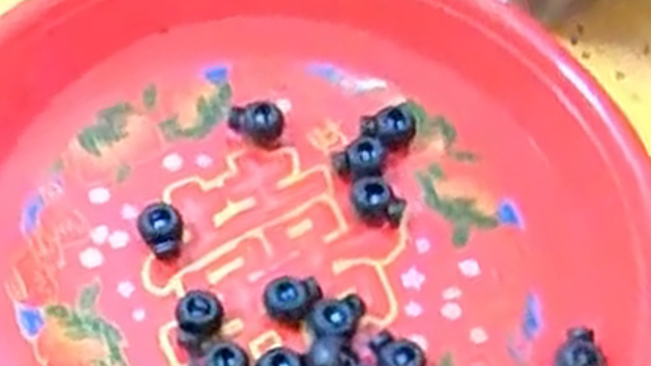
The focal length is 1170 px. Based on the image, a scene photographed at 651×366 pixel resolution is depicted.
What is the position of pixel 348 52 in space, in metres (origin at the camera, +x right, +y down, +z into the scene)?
(0.008, -0.048, 0.439)

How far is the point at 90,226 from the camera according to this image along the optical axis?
0.393 meters

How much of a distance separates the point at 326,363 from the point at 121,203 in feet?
0.311

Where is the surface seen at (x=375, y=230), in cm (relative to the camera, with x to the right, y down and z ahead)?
(1.7, 1.6, 40.5)

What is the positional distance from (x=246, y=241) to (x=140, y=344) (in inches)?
2.05

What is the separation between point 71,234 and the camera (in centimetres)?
38.9

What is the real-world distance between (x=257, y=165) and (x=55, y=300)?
0.285ft

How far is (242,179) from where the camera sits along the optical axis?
410mm

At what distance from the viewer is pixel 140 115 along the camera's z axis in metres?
0.419

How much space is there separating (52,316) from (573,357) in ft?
0.551

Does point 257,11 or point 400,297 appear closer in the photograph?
point 400,297

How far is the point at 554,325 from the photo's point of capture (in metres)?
0.394

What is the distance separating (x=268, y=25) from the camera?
0.439m

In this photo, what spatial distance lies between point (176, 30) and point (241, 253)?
94mm

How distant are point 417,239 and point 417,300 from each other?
0.89 inches

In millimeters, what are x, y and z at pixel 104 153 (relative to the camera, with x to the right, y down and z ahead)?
(-78, -11, 408)

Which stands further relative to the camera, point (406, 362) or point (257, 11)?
point (257, 11)

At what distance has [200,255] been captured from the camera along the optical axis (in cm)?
39.2

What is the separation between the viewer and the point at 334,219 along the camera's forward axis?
15.97 inches

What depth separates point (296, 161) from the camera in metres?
0.418

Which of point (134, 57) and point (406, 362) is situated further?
point (134, 57)
